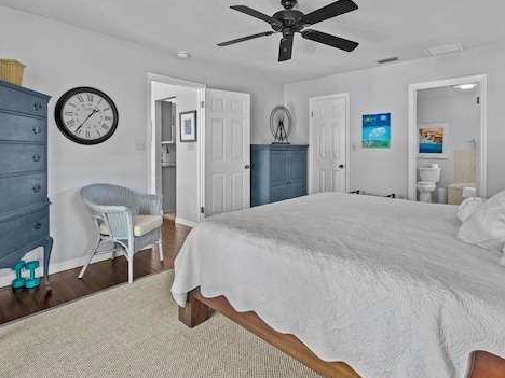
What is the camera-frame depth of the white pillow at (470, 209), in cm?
197.8
